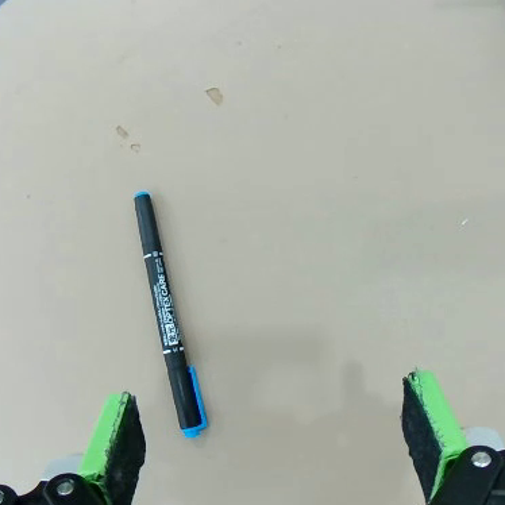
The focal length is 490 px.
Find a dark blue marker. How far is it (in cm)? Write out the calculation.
Pixel: (165, 315)
Edge pixels: (140, 192), (196, 435)
Size in the image = sqrt((196 - 140)^2 + (435 - 192)^2) = 249 px
Physical size: about 13.2 cm
Depth = focal length * physical size / size in the image = 490 * 13.2 / 249 = 26.0 cm
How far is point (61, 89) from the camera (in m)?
0.28
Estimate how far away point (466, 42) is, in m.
0.24
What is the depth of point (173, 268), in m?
0.26
